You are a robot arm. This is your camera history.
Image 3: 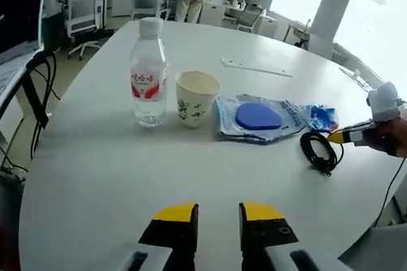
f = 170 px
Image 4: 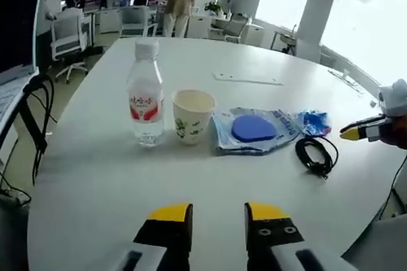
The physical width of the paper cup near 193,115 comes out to 5.9 cm.
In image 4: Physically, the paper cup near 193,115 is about 10.0 cm in length.
